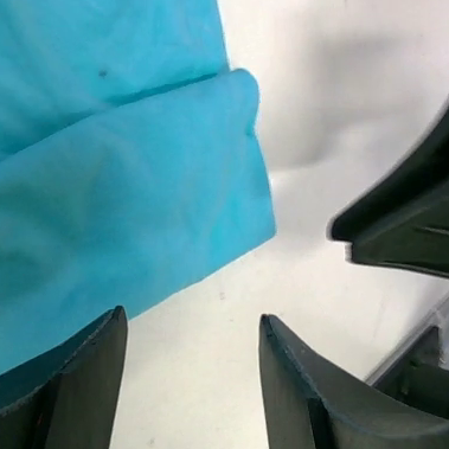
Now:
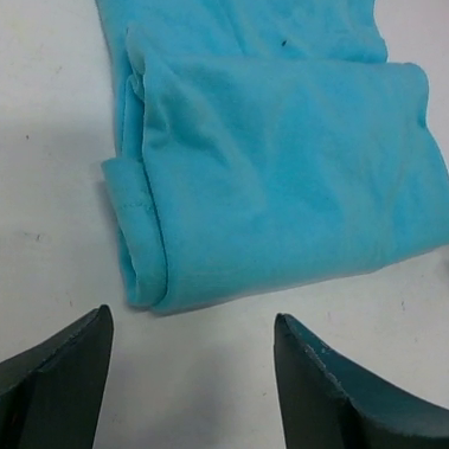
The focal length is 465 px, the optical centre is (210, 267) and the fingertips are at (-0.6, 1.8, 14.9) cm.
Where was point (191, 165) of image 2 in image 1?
out of view
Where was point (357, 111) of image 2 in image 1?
[174, 158]
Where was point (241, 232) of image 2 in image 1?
[53, 316]
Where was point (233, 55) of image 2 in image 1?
[40, 118]
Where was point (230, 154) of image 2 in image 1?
[38, 251]
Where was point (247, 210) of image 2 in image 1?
[60, 290]
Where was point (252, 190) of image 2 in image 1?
[66, 268]
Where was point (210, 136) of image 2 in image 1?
[12, 251]
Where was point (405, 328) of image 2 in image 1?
[223, 314]
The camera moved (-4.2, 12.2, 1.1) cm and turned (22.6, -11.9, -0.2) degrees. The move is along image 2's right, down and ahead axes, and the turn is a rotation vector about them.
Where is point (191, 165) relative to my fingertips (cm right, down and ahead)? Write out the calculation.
Match in image 1: out of view, so can't triangulate
Depth ~ 18.2 cm
Right of the camera = (x - centre x) * depth / focal length = (191 - 210) * 18.2 / 465 = -0.7 cm
Down from the camera = (y - centre y) * depth / focal length = (165 - 267) * 18.2 / 465 = -4.0 cm
From the fingertips = (right, down, depth) - fingertips = (-0.7, -4.0, 18.2) - (-0.6, 1.8, 14.9) = (-0.1, -5.8, 3.3) cm
Is that point where the fingertips would close? no
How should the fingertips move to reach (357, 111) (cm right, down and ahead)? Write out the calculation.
Match in image 1: (174, 158)
Lens distortion: small
Corrected for the turn = (174, 158) rotated by (-22.6, 11.9, 0.2) degrees = (272, 345)
Shift in y = 345 - 111 = 234 px
Pixels from centre = 345 - 267 = 78 px
Depth = (focal length * move down - pixels from centre * move ahead) / shift = (465 * 12.2 - 78 * 1.1) / 234 = (5673 - 85.8) / 234 = 5587.2 / 234 = 23.9 cm
Right of the camera = (x - centre x) * depth / focal length = (357 - 210) * 23.9 / 465 = 7.6 cm
Down from the camera = (y - centre y) * depth / focal length = (111 - 267) * 23.9 / 465 = -8.0 cm
From the fingertips = (right, down, depth) - fingertips = (7.6, -8.0, 23.9) - (-0.6, 1.8, 14.9) = (8.2, -9.8, 9.0) cm
Is that point where the fingertips would close? no
